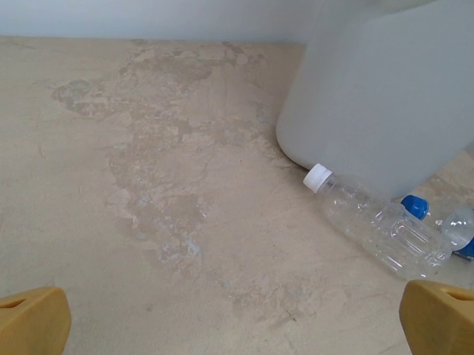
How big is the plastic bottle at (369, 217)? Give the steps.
Actual size: about 16.5 cm
Endpoints: (309, 173), (438, 268)
Apparent size = sqrt((438 - 309)^2 + (268 - 173)^2) = 160 px
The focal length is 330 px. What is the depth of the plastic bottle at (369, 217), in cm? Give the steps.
Depth = focal length * actual size / apparent size = 330 * 16.5 / 160 = 34.0 cm
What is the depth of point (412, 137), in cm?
34.5
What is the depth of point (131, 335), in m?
0.26
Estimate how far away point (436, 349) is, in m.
0.08
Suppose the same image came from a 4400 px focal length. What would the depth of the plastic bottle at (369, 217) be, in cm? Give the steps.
Depth = focal length * actual size / apparent size = 4400 * 16.5 / 160 = 453.8 cm
